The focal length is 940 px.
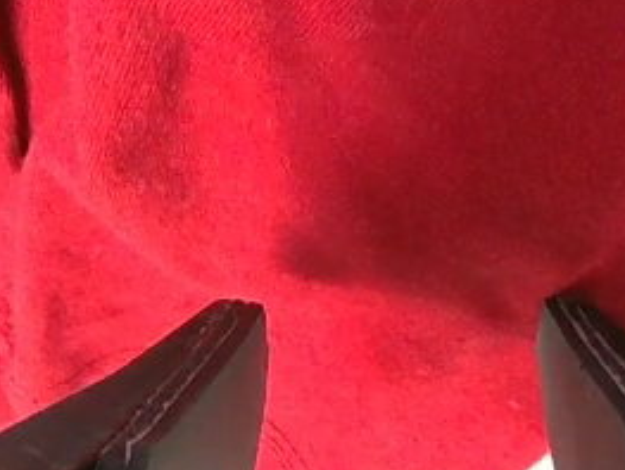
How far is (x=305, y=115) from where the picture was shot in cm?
13.4

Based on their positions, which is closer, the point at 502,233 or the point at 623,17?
the point at 623,17

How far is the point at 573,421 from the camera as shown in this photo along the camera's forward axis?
0.415 ft

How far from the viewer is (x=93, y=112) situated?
0.462 ft

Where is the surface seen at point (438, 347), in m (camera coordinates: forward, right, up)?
(0.162, 0.022, -0.019)

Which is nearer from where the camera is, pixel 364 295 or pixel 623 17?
pixel 623 17

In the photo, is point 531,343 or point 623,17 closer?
point 623,17

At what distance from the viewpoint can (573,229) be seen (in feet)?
0.431

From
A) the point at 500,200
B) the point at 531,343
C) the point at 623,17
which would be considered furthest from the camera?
the point at 531,343

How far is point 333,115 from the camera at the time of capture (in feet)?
0.434

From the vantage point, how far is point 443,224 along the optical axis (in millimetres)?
139

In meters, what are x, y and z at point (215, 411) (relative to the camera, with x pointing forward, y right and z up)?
(0.116, -0.012, -0.021)

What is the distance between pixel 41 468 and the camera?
82 mm

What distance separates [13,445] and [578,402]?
0.225 feet

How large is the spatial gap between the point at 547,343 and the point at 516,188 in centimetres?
2.4

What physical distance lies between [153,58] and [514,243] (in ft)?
0.192

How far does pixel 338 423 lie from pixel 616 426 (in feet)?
0.317

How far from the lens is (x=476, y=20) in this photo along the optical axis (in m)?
0.114

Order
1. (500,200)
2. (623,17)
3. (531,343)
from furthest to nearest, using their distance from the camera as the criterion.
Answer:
1. (531,343)
2. (500,200)
3. (623,17)

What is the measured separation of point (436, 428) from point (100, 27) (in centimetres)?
9.6

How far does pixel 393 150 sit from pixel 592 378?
0.043 m

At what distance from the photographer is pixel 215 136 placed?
0.142m

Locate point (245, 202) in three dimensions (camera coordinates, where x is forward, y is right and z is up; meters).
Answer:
(0.149, -0.010, 0.005)
